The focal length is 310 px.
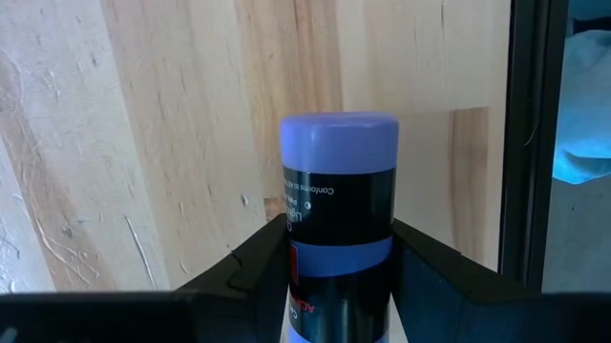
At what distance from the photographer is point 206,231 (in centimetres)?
12.4

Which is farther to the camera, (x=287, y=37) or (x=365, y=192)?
(x=287, y=37)

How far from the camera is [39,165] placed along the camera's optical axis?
0.113 m

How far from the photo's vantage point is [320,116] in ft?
0.277

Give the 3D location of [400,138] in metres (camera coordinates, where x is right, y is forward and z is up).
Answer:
(0.035, 0.119, 0.014)

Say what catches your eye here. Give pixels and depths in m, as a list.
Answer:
- purple cap (340,145): 0.075 m

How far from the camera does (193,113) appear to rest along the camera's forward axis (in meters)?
0.112

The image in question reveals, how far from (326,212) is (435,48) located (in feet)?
0.251

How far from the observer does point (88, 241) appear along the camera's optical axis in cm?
12.2

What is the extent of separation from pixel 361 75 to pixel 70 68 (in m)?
0.102

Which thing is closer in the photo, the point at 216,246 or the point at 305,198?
the point at 305,198

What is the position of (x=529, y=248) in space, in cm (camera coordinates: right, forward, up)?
(9.5, 13.2, -3.2)

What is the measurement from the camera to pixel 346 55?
0.110 meters

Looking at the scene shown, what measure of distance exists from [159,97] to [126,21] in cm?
2.7

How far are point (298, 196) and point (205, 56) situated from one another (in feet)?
0.207

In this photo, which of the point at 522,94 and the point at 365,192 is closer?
the point at 365,192

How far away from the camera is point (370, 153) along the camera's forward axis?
77 mm

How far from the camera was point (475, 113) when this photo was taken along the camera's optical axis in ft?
0.387
